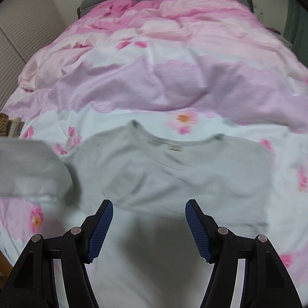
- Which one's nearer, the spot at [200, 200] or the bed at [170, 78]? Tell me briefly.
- It's the spot at [200, 200].
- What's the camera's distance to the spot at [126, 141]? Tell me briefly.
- Close to 24.1 cm.
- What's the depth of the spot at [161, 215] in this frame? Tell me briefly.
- 21.0 cm or so.
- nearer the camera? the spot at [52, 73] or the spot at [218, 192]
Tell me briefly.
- The spot at [218, 192] is nearer.
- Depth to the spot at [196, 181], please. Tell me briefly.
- 21.8 cm, roughly.
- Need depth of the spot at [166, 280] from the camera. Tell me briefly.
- It's about 17.4 cm away.
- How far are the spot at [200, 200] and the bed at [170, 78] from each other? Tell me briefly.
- ~21.9 cm
